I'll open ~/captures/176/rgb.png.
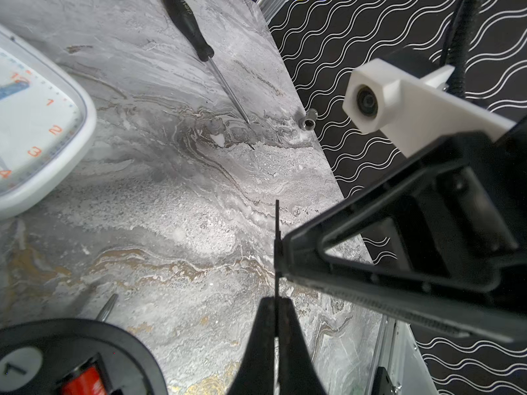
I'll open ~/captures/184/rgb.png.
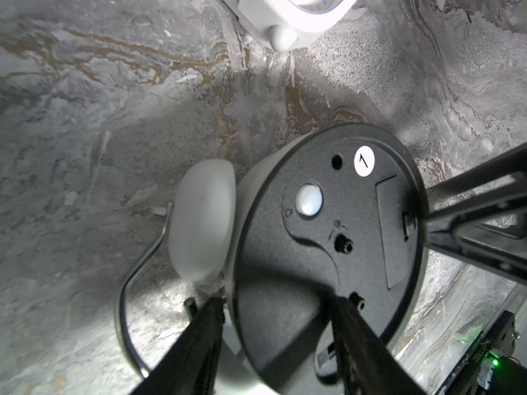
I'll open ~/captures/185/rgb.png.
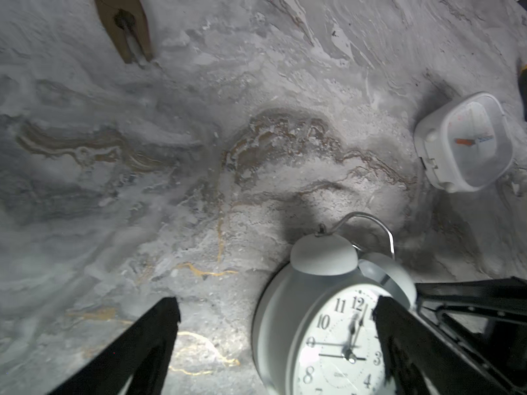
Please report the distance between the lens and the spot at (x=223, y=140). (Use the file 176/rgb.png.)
about 292 millimetres
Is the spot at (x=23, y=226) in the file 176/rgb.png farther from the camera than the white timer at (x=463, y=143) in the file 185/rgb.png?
no
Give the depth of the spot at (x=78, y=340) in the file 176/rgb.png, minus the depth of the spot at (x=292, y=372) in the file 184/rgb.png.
21 millimetres
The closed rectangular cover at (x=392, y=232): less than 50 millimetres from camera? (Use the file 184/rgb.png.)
no
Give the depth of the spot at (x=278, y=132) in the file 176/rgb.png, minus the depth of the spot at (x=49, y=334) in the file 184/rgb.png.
294 millimetres
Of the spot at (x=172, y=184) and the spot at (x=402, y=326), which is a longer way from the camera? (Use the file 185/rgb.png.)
the spot at (x=172, y=184)
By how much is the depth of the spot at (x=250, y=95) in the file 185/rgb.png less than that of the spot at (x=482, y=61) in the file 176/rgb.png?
165 millimetres
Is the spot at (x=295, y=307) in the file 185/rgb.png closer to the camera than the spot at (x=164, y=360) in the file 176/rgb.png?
yes
